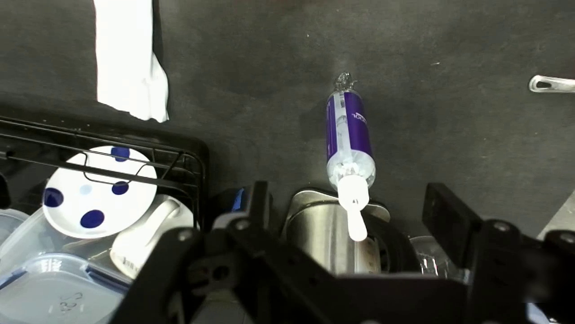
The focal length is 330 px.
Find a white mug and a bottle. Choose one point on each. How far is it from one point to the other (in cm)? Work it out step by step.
White mug: pixel (168, 215), depth ≈ 45.3 cm
Bottle: pixel (350, 160), depth ≈ 30.8 cm
Difference across the image ≈ 23.5 cm
Depth difference = 45.3 - 30.8 = 14.5 cm
Straight-line distance = √(difference across the image² + depth difference²) = √(23.5² + 14.5²) = 27.6 cm
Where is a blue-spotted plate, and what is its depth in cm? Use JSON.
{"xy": [95, 204], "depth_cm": 44.9}
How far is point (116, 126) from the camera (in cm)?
49.3
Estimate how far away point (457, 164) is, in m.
0.472
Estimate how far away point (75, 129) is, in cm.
45.8
